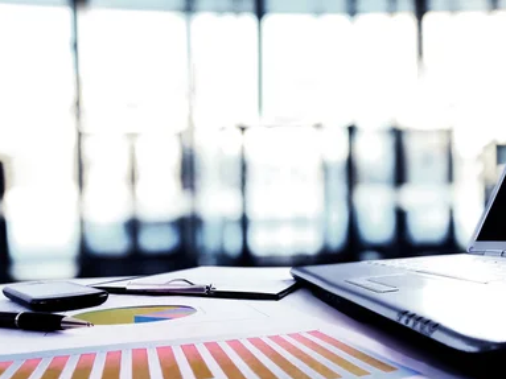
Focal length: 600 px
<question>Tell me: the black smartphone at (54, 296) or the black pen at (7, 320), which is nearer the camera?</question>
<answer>the black pen</answer>
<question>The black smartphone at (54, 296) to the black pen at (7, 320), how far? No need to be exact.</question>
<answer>8 centimeters</answer>
